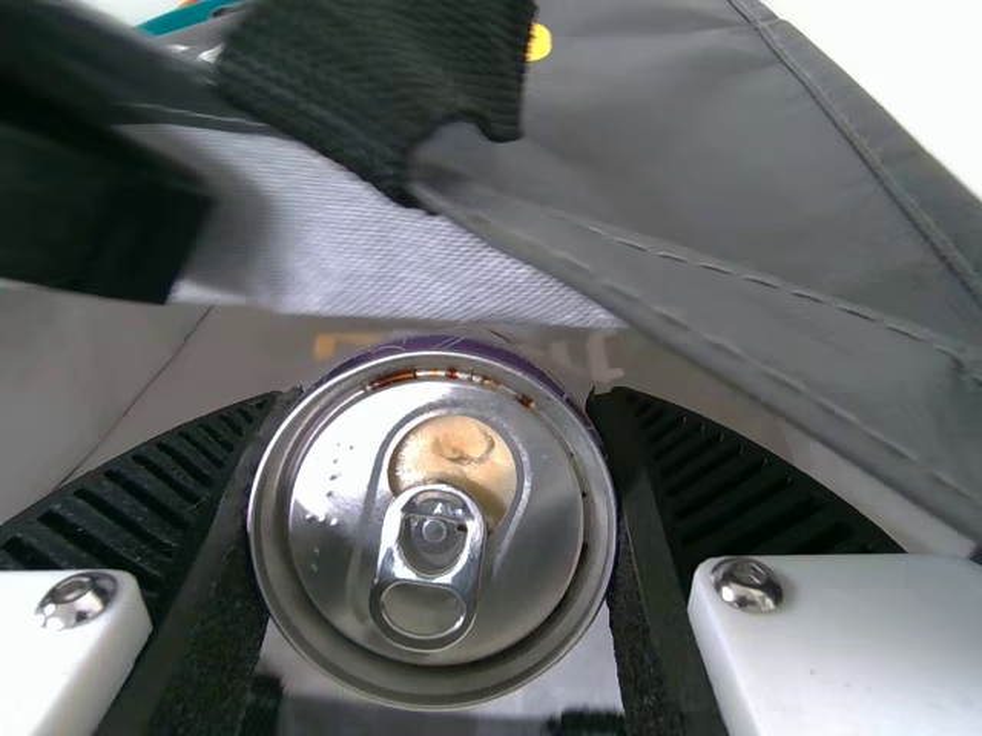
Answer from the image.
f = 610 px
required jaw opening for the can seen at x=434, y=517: 2.2 inches.
